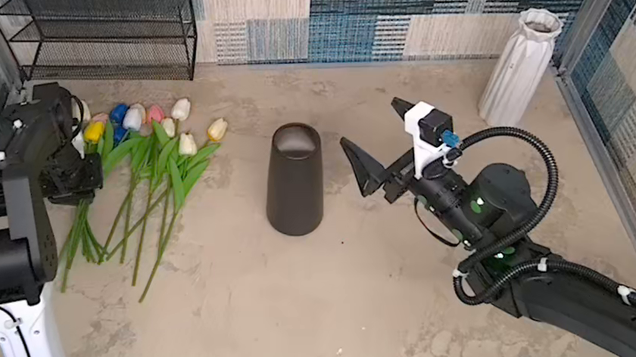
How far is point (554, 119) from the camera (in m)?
1.16
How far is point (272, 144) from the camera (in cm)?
85.1
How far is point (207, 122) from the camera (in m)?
1.12
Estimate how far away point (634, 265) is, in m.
0.95
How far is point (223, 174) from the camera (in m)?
1.06
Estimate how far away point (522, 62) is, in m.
1.00
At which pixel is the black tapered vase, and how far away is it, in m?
(294, 206), 0.974 m
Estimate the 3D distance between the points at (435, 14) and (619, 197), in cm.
49.9
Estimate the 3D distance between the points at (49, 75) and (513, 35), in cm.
92.6
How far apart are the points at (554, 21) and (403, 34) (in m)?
0.33
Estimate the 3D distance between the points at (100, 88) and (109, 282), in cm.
44.4
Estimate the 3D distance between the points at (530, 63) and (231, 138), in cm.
55.3
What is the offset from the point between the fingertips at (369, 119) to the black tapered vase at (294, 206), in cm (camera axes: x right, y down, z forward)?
-9.1, 14.7, 20.1
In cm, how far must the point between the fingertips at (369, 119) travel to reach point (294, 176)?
18.2
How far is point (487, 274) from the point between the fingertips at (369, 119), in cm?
24.3
